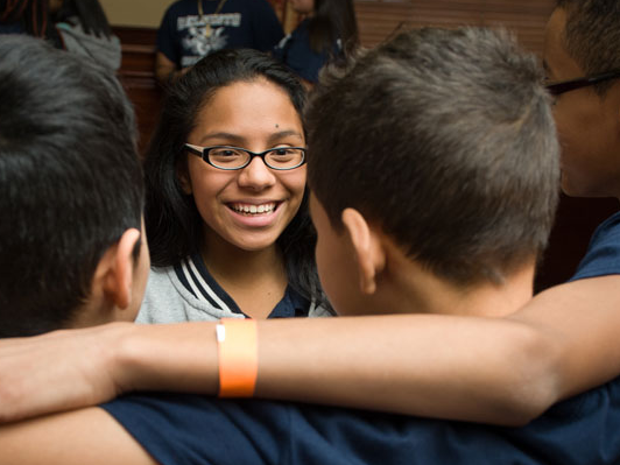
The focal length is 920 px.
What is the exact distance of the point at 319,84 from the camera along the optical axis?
38.7 inches

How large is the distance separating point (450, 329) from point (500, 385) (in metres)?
0.06

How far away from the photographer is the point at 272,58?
5.69 ft

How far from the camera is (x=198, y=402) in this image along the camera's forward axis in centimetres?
77

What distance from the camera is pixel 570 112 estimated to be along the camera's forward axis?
1.32 m

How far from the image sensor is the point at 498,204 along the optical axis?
2.87 feet

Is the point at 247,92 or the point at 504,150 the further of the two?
the point at 247,92

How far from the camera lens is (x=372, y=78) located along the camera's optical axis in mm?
896

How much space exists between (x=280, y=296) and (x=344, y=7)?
2.83 m

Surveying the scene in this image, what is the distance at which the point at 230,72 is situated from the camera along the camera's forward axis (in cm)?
167

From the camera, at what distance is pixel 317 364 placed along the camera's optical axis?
0.76 m

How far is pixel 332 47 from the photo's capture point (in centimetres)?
420

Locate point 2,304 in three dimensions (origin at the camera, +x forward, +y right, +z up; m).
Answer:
(0.83, -0.26, -0.06)

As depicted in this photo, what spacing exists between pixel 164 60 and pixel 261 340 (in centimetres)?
438

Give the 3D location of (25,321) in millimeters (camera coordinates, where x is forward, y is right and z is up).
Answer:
(844, -250, -78)

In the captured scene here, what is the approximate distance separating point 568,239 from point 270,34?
6.04ft

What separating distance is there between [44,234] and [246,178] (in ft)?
2.69

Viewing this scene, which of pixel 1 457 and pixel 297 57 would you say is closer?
pixel 1 457

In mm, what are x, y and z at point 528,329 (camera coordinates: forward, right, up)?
(790, 191, -85)

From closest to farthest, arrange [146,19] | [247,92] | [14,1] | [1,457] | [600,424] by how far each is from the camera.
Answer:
[1,457]
[600,424]
[247,92]
[14,1]
[146,19]

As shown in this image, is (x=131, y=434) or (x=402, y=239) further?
(x=402, y=239)

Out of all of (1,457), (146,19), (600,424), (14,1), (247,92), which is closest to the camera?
(1,457)

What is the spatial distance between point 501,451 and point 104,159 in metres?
0.44
